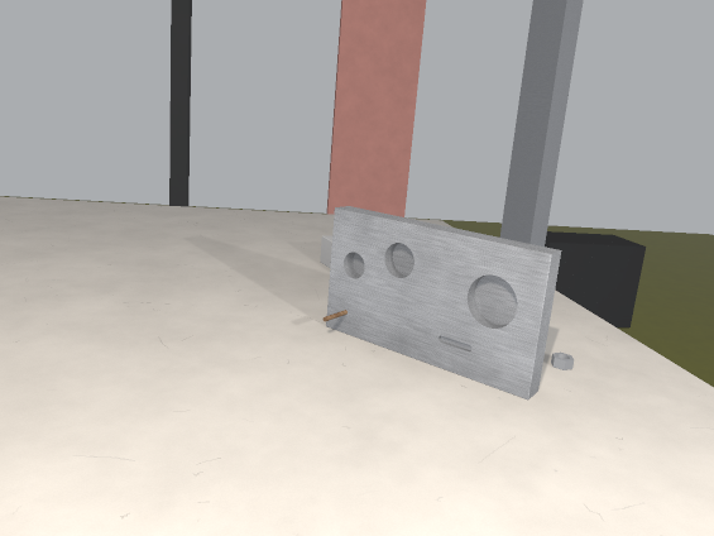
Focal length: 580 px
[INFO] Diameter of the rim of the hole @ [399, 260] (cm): 3
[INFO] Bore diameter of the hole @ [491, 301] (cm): 4
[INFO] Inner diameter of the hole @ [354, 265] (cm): 2
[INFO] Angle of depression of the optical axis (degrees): 15
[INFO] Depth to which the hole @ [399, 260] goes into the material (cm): 1
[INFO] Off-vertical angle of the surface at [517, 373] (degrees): 0
